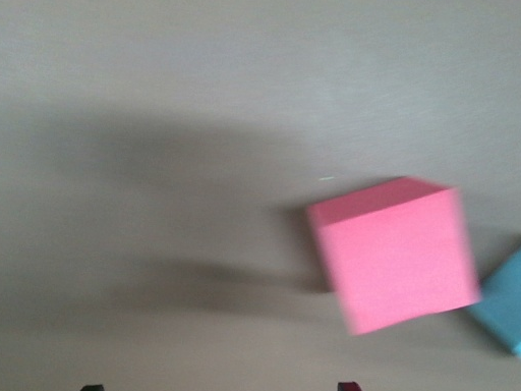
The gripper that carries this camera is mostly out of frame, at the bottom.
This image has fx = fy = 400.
L/R of the pink block w.r.t. gripper: Right
camera depth of the pink block: 181 mm
tool-frame up/down offset to the pink block: Up: 60 mm
